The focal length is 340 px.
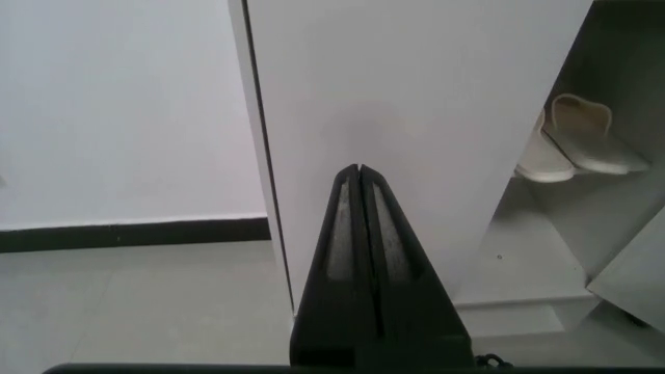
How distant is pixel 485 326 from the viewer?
2.338 feet

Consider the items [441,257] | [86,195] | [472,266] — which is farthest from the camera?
[86,195]

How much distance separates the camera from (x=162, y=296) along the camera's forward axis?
783 millimetres

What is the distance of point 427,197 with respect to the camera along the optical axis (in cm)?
40.4

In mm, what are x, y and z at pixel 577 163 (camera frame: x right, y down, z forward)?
(353, -40, 486)

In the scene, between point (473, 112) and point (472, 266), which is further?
point (472, 266)

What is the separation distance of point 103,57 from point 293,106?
469mm

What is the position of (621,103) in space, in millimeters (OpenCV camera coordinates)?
(472, -144, 549)

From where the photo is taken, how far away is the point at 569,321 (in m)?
0.692

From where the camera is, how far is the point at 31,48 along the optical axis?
560 millimetres

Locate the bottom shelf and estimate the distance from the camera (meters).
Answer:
(530, 260), 0.665 meters

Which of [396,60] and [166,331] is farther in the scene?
[166,331]

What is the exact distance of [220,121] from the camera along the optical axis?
0.668m

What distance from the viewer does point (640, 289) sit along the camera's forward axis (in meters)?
0.545

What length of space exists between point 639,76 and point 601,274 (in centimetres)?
32.7

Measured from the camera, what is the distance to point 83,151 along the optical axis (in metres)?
0.695

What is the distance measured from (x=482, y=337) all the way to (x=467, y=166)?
1.686ft

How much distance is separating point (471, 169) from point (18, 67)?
74.5 centimetres
